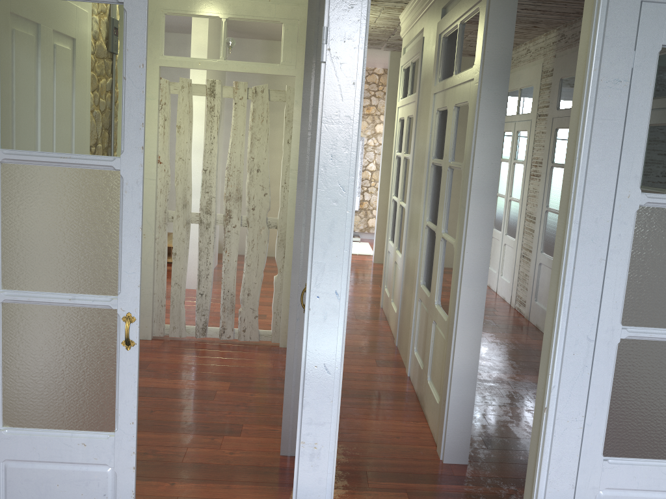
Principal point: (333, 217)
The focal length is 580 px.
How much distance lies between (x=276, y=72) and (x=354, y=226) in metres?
6.06

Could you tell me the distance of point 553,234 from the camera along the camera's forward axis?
5.53 meters

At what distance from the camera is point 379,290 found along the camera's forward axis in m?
6.79

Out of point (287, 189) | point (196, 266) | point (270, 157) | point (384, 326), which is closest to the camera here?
point (287, 189)

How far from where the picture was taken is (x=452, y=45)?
4031 mm

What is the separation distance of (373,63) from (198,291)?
5.97m

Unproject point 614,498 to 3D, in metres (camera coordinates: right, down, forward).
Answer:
(0.94, 0.94, 1.93)

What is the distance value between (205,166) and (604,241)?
11.1 ft

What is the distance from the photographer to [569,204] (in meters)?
1.81

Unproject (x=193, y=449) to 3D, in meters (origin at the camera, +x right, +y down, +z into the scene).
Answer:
(-0.76, 1.26, 3.12)

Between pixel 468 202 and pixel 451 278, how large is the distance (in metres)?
4.84

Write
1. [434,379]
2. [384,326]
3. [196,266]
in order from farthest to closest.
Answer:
[196,266] → [384,326] → [434,379]

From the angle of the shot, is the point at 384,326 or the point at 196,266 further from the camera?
the point at 196,266

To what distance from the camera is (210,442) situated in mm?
3200

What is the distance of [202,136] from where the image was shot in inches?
238

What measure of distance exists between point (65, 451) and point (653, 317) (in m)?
1.93

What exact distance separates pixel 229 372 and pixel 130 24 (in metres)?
3.01

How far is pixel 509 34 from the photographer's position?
9.38 feet

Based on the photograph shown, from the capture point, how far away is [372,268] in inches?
314

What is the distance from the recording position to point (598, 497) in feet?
6.33

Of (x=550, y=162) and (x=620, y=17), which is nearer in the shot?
(x=620, y=17)

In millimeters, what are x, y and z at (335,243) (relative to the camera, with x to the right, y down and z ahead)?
(7, 79, 1757)

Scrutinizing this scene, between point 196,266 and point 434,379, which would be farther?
point 196,266
